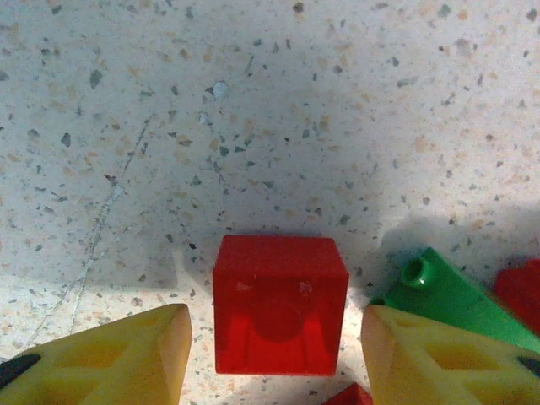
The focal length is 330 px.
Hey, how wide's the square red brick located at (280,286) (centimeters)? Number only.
3.1
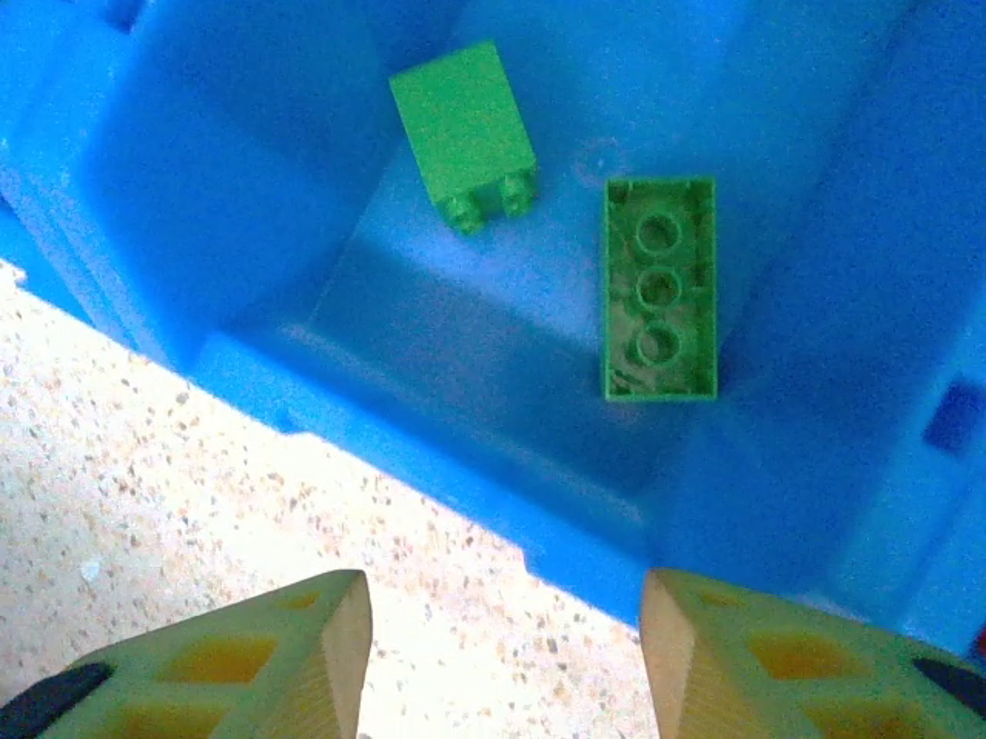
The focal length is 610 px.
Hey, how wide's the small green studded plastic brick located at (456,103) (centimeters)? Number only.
3.1
